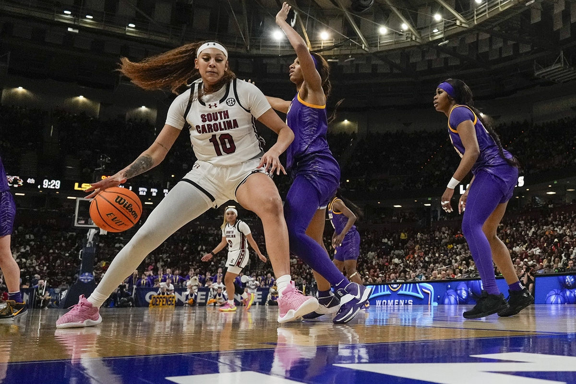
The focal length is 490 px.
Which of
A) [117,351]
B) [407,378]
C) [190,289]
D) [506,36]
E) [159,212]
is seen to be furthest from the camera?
[506,36]

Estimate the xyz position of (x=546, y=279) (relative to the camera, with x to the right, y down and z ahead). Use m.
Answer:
(5.92, 2.00, 11.34)

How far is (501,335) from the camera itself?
224 cm

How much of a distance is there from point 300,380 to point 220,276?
14198 mm

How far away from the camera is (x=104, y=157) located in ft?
48.2

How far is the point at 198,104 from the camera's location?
10.3 ft

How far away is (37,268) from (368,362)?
2146cm

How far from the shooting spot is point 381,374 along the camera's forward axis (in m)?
1.18

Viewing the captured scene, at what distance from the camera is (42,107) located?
26.8 meters

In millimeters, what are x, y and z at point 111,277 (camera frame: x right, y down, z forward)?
(-1078, 521, 3016)

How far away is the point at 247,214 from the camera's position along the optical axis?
2834cm

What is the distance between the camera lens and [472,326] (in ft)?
9.61

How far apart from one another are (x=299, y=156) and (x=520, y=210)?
71.9 feet

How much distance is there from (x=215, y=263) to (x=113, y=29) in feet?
37.1

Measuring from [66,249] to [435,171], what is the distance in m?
18.7

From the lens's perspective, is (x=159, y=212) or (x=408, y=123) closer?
(x=159, y=212)

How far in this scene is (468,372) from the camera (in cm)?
120

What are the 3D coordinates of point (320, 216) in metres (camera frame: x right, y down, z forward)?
(0.26, 0.19, 3.97)

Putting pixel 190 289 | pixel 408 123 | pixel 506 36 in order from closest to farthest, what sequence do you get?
pixel 190 289, pixel 506 36, pixel 408 123

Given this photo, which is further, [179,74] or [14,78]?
[14,78]

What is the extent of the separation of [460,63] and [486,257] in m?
22.0

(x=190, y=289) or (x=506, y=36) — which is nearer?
(x=190, y=289)

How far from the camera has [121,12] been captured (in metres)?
22.2
